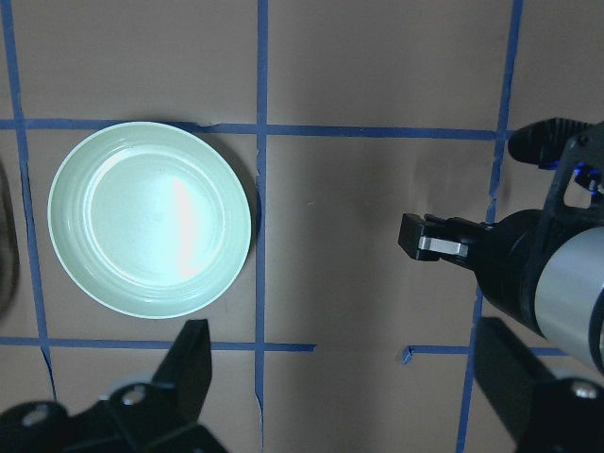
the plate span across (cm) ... 19.4
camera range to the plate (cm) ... 44.3
